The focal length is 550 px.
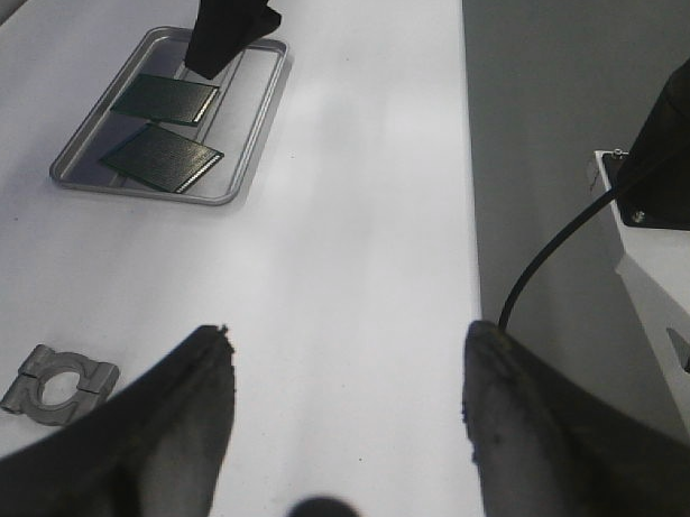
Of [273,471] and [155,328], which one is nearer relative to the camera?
[273,471]

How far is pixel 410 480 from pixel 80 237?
0.902 feet

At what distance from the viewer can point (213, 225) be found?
1.322 feet

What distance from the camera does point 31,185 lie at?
0.42m

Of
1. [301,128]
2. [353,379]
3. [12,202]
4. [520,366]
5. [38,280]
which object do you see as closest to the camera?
[520,366]

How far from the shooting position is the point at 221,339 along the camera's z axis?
0.369 ft

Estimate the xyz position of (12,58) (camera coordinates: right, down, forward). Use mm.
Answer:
(-321, -193, 527)

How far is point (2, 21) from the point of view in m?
0.57

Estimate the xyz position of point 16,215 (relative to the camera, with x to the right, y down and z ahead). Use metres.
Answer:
(-0.239, -0.031, 0.402)

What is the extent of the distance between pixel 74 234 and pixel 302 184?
0.17 m

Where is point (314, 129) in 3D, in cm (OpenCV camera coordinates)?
(-2.7, -11.3, 47.7)

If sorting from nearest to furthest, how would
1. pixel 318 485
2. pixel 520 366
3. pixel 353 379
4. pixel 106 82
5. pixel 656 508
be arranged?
1. pixel 656 508
2. pixel 520 366
3. pixel 318 485
4. pixel 353 379
5. pixel 106 82

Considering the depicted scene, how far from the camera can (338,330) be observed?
0.35 m

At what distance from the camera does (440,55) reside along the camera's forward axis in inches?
21.95

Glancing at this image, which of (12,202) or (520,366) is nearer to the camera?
(520,366)

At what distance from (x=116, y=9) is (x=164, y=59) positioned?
12.5cm

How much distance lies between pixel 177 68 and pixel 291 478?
399mm

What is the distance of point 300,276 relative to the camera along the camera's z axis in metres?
0.38

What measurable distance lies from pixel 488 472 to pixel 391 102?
442mm

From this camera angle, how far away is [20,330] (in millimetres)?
343

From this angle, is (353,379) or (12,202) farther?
(12,202)

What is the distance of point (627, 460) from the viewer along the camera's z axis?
6.9cm

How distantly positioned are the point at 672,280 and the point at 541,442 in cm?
36.9
